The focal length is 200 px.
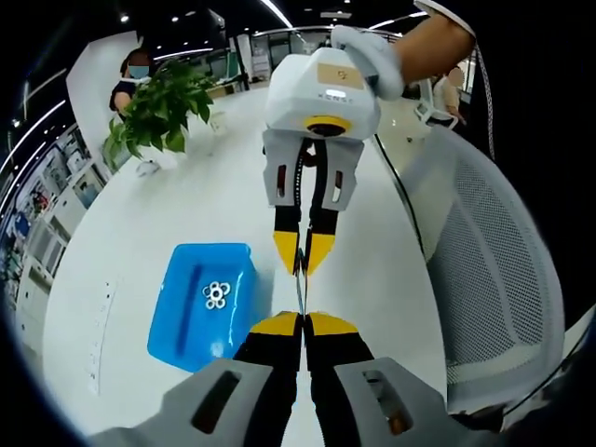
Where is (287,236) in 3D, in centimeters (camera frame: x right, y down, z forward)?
(-1.3, 0.9, 16.8)

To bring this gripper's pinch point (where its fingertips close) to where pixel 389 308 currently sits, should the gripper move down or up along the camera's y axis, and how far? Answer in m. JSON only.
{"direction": "down", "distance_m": 0.049}

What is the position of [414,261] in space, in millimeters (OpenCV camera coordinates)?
(169, 54, 258)

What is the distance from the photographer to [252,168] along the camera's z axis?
17.82 inches

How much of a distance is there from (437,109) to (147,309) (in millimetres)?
2327

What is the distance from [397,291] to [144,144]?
610 mm

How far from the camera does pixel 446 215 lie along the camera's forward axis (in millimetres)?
277

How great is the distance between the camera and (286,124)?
11.0cm

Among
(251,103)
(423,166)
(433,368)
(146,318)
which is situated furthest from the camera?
(251,103)

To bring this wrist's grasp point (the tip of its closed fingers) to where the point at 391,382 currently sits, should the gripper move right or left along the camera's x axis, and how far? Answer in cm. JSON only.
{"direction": "right", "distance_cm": 2.5}

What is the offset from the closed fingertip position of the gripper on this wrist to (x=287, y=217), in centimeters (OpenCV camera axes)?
(-1.6, -6.5, 5.0)

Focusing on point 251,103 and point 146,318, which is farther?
point 251,103

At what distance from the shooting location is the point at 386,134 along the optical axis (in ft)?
6.85

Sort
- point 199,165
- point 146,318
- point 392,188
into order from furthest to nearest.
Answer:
1. point 199,165
2. point 392,188
3. point 146,318

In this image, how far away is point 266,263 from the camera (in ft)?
0.92

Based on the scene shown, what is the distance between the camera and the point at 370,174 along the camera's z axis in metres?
0.40

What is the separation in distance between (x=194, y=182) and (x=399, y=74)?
0.50 metres

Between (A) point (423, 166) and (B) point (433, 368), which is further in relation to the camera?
(A) point (423, 166)

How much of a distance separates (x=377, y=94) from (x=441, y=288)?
308mm

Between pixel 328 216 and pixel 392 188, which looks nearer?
pixel 328 216

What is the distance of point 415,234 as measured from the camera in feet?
0.95

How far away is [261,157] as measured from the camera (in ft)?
1.58

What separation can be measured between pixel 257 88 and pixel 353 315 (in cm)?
171.7

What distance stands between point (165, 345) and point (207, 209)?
276 mm

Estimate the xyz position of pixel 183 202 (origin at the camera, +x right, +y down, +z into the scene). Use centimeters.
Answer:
(-27.6, -5.3, 39.8)

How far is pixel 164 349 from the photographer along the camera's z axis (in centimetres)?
16.8

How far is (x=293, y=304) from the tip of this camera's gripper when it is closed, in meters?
0.13
